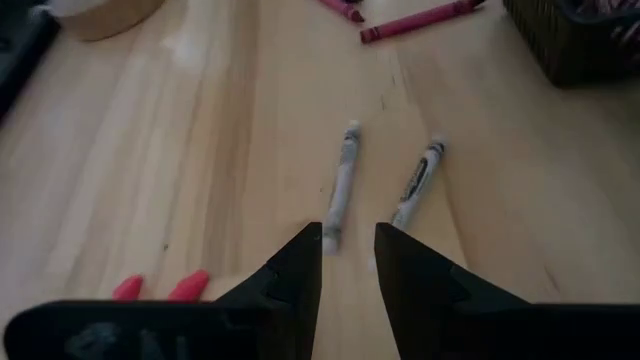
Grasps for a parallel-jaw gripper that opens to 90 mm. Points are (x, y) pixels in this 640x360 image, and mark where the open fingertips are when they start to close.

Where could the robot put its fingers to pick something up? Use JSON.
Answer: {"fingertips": [[390, 167], [446, 212]]}

